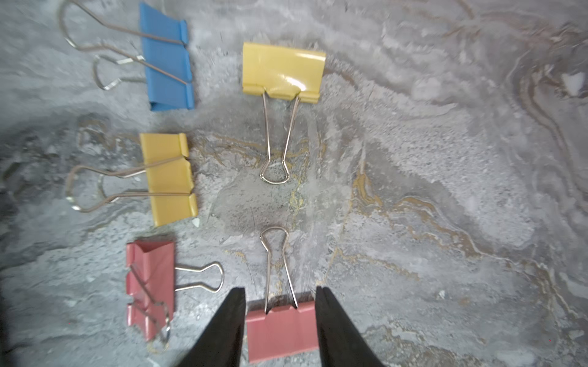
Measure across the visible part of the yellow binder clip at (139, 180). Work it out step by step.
Actual span ≈ 8.3 cm
Endpoints: (66, 192), (191, 173)
Apparent span = √((191 − 66)² + (192 − 173)²) = 126 px
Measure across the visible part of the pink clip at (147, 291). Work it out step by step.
Actual span ≈ 3.1 cm
Endpoints: (126, 291), (174, 291)
Apparent span = 174 − 126 = 48 px
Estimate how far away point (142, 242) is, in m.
0.135
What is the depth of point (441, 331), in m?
0.170
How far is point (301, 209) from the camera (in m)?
0.151
